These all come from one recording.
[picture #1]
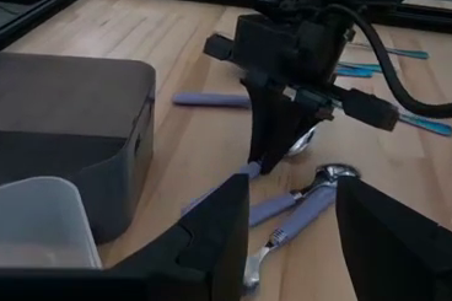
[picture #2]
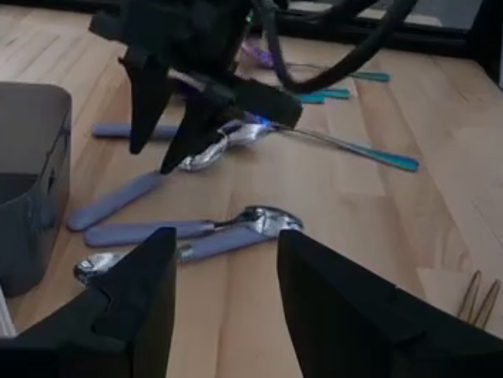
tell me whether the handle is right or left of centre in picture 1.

Right

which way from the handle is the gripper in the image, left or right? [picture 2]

Right

